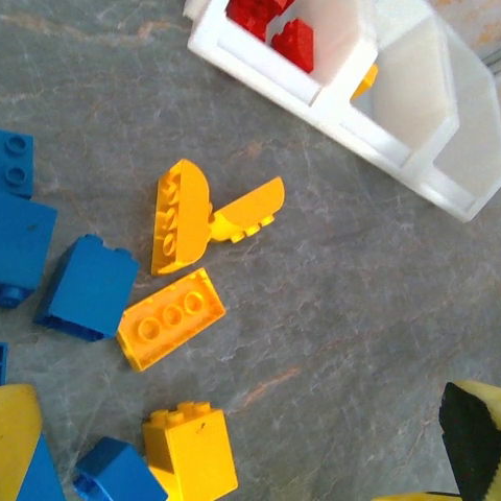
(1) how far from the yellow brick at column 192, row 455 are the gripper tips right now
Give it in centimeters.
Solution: About 12.1 cm.
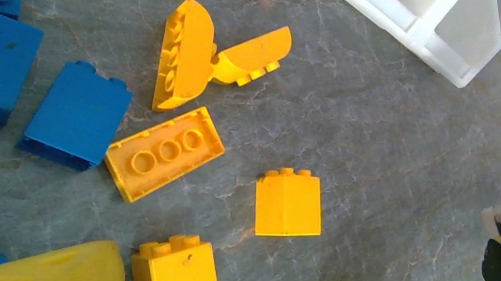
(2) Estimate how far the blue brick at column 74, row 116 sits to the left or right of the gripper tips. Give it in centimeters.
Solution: From here, 10.0 cm to the left.
